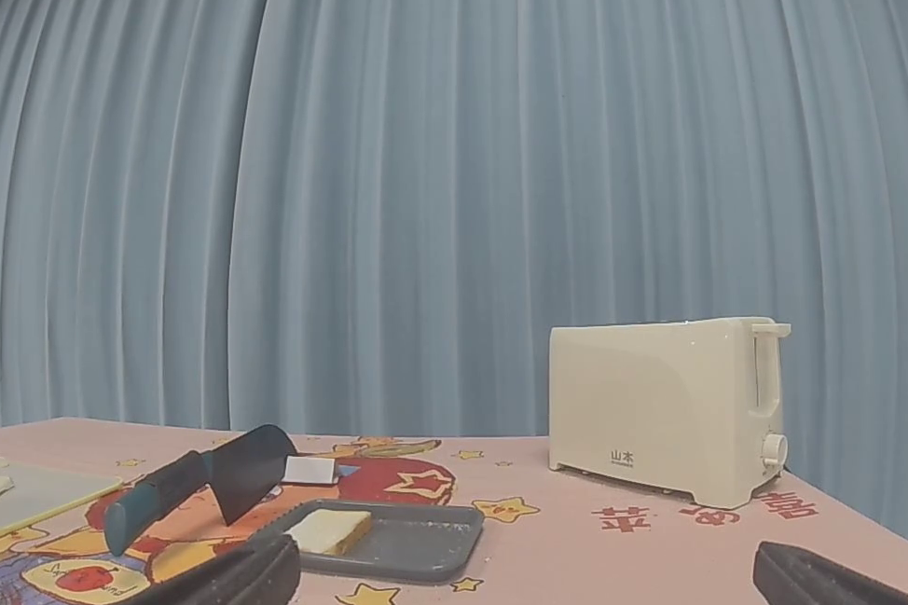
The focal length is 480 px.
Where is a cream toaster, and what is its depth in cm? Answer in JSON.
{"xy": [658, 406], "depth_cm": 41.9}
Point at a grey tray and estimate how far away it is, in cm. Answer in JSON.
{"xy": [410, 545], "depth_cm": 31.9}
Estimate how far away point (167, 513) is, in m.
0.265
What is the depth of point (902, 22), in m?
1.223
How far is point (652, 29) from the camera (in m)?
1.254
